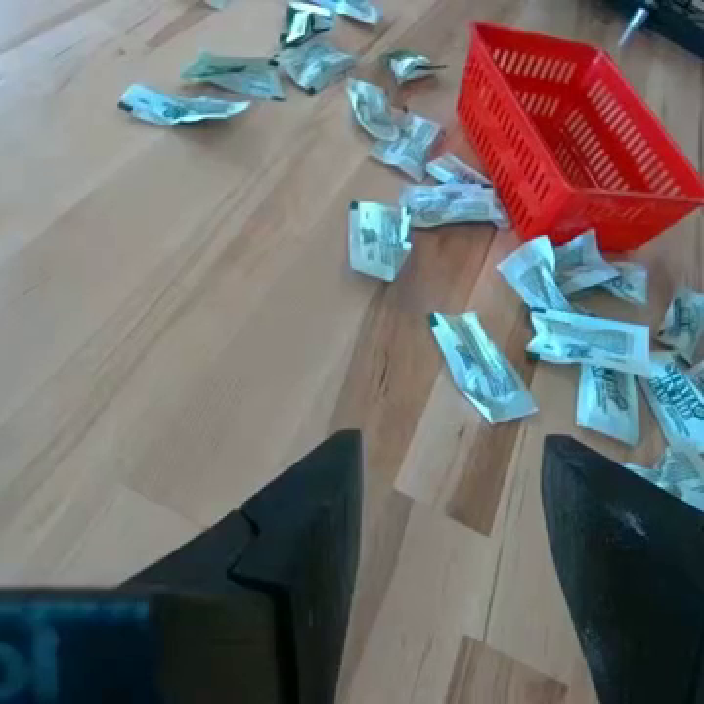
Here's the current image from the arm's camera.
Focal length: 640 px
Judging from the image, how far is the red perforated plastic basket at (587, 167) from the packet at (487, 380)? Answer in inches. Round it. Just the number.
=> 9
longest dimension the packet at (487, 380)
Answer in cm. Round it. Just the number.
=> 6
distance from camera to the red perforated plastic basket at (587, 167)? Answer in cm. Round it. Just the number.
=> 44
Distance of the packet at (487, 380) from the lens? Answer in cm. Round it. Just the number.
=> 30
